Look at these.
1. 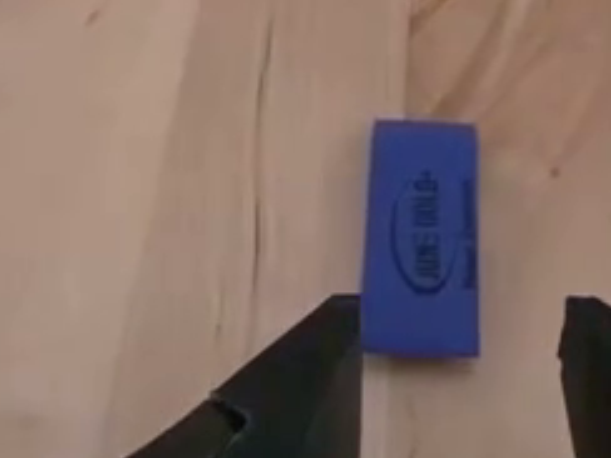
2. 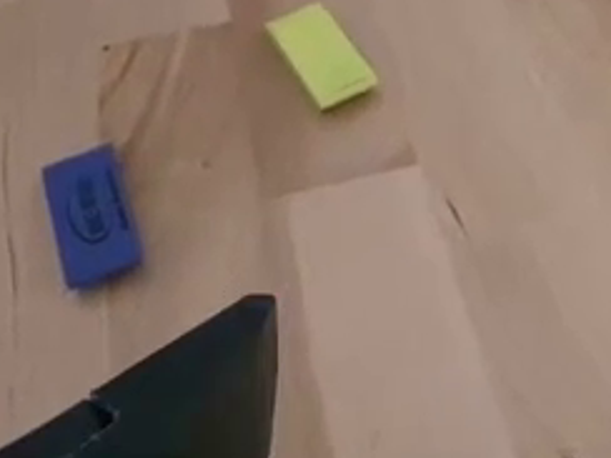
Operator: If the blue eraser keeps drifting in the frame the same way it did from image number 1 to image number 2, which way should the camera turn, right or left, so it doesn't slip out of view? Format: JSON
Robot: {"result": "left"}
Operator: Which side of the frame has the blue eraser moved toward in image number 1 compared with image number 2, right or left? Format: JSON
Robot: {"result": "right"}
